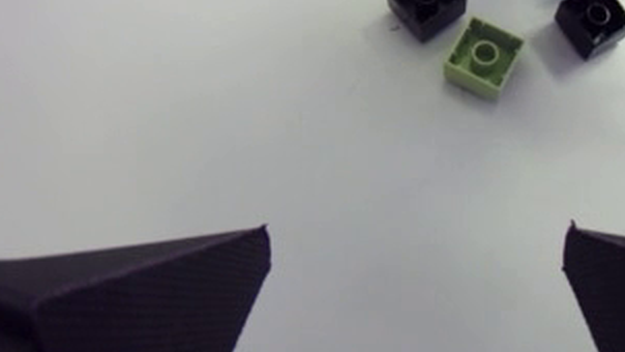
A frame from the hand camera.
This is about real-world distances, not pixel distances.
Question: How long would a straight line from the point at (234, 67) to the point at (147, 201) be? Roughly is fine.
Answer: 0.10 m

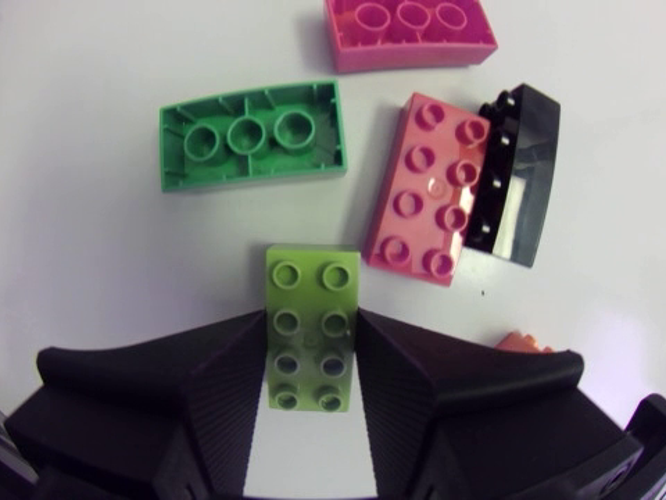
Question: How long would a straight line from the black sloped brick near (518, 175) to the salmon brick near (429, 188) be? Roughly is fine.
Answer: 0.03 m

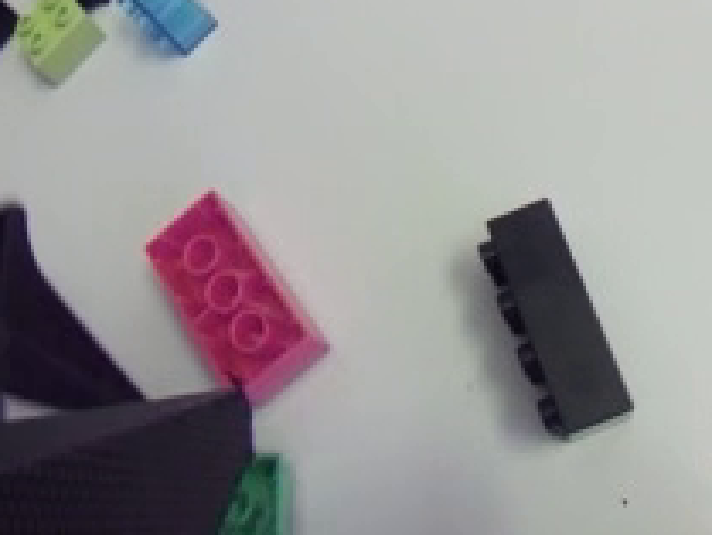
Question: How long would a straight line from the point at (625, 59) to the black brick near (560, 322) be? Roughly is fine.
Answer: 0.10 m

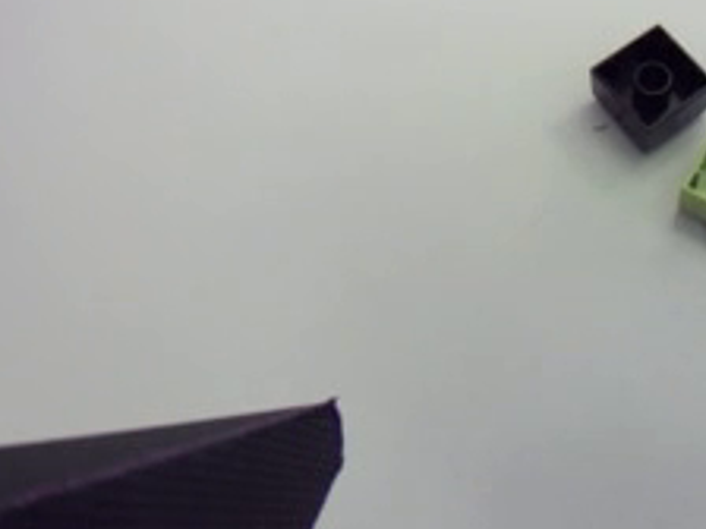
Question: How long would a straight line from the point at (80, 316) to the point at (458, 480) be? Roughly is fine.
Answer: 0.18 m

